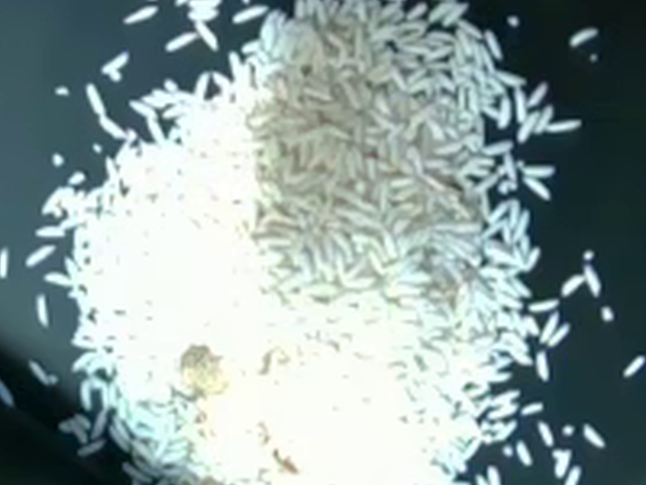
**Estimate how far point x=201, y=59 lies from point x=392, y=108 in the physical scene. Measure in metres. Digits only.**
0.041

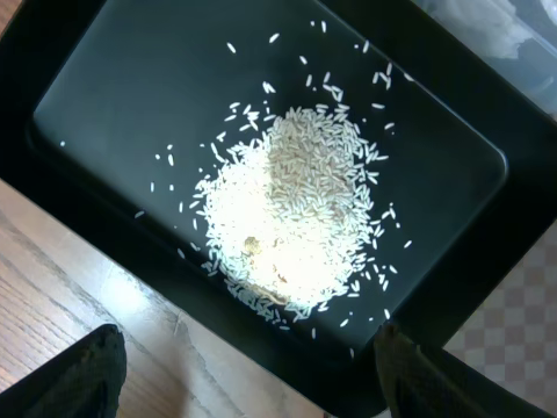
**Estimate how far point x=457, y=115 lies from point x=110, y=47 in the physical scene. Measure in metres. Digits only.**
0.204

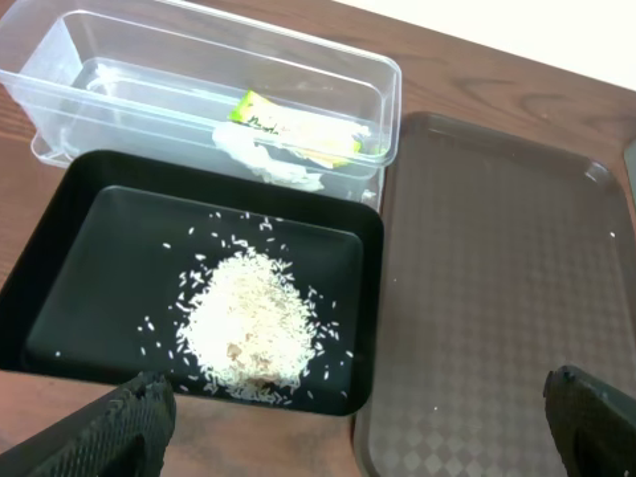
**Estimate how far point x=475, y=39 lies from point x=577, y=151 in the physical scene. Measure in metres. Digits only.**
0.221

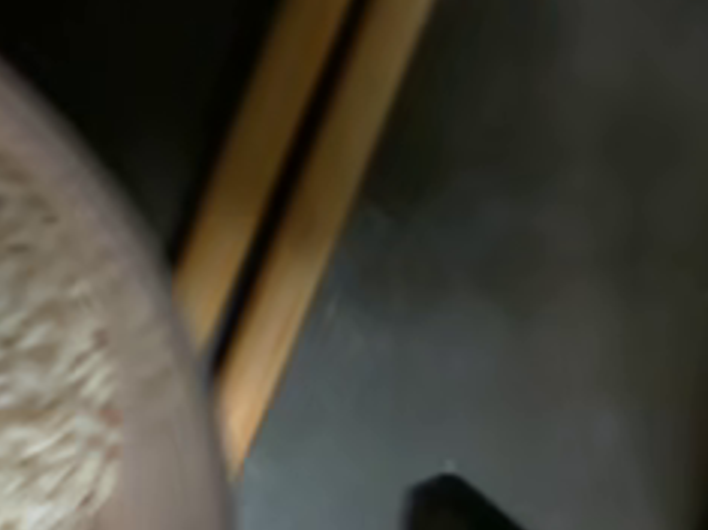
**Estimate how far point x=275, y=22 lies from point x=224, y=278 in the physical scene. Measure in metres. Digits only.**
0.033

